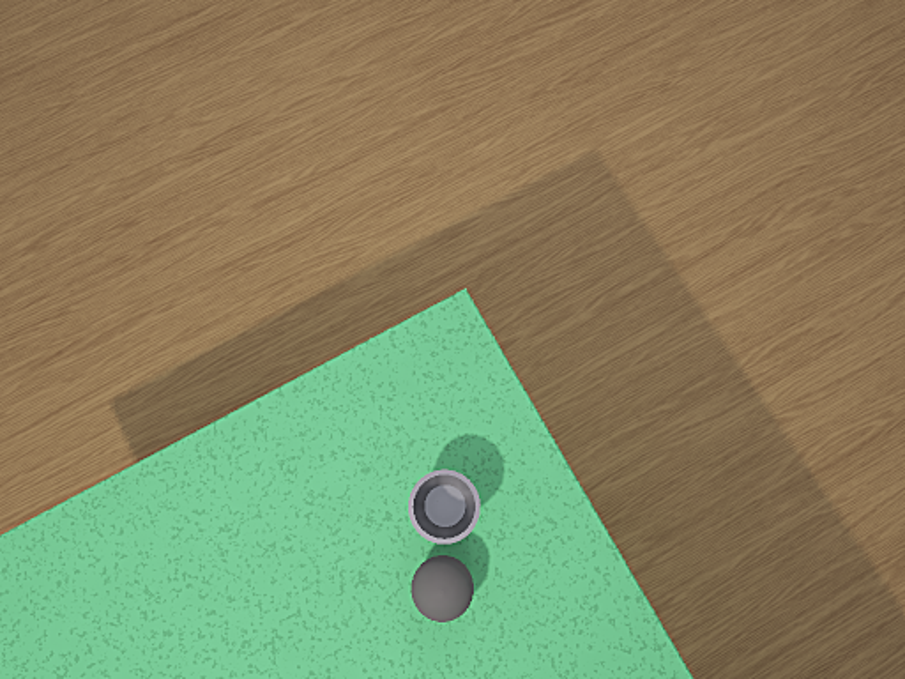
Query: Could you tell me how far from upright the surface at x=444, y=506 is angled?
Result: Around 90 degrees.
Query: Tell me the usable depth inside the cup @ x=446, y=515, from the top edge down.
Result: Around 2.3 inches.
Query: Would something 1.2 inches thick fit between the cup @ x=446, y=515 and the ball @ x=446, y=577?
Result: No.
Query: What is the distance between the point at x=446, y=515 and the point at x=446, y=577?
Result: Around 3.1 inches.
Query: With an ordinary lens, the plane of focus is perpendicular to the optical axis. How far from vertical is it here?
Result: Around 77 degrees.
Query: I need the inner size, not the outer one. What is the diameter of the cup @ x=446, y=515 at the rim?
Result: Around 2.4 inches.
